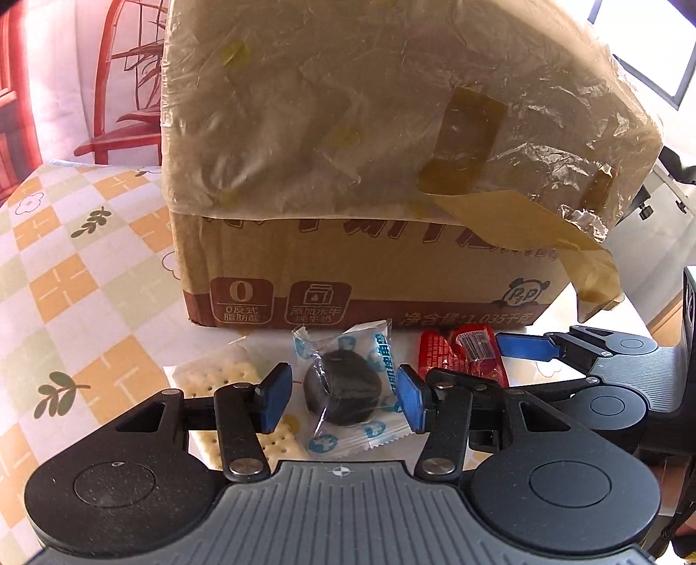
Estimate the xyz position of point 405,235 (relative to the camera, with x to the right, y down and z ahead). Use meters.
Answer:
(0.033, -0.030, 0.161)

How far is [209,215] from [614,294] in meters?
0.220

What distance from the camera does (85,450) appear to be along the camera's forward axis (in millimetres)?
53

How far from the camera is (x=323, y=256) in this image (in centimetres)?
16.4

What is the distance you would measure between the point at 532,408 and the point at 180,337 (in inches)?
7.74

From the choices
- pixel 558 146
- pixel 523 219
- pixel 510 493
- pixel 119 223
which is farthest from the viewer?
pixel 119 223

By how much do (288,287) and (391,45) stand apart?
5.16 inches

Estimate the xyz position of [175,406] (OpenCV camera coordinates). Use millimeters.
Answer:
(-48, 32, 82)

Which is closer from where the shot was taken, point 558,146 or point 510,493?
point 510,493

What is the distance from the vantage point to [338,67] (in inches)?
3.63

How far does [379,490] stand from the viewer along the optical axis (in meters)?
0.054

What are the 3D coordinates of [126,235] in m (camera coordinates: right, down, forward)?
(-0.187, -0.052, 0.236)

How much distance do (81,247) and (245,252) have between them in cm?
19.1

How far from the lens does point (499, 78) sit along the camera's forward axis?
9.6 cm

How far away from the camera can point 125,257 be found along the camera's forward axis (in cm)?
22.1

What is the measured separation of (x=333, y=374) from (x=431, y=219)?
98mm

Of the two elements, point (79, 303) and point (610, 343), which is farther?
point (79, 303)

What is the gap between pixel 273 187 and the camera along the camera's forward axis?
0.125 m

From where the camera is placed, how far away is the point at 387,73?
9.5 centimetres

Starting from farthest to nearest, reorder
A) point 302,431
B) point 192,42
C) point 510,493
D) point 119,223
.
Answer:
point 119,223
point 302,431
point 192,42
point 510,493

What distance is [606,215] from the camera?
0.541 feet

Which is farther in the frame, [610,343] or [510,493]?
[610,343]

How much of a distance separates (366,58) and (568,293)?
372 mm
